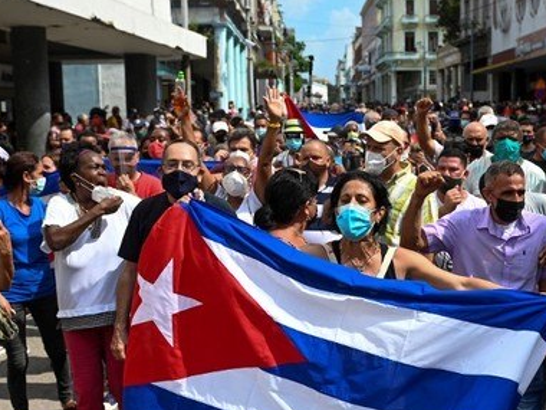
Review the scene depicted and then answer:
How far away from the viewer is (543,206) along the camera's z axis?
4836 mm

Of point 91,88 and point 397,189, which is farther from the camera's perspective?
point 91,88

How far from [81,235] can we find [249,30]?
47.1 metres

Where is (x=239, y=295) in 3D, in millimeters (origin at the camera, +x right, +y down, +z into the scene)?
(-152, 417, 3842)

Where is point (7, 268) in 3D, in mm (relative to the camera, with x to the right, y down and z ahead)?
(-1297, 311, 4230)

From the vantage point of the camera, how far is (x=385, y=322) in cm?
351

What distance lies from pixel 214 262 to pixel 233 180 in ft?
5.18

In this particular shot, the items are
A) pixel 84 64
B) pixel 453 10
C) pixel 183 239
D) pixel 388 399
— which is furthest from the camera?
pixel 453 10

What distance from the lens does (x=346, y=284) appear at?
3587 millimetres

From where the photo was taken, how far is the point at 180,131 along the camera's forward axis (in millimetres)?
8280

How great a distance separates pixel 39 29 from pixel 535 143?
11242mm

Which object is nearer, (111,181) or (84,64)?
(111,181)

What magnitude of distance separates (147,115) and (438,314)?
1966 centimetres

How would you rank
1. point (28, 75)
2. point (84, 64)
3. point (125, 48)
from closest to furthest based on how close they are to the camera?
point (28, 75) → point (125, 48) → point (84, 64)

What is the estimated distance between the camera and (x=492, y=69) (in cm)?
5150

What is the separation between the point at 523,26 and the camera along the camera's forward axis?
43983 millimetres

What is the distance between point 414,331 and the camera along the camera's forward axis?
11.3ft

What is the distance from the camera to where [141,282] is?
4.13 metres

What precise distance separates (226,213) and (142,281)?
0.52 metres

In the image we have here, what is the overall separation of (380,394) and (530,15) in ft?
140

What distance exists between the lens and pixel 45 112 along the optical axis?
17105 mm

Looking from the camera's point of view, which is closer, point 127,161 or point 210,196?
point 210,196

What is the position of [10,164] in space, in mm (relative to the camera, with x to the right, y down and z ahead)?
(-1751, -271, 5766)
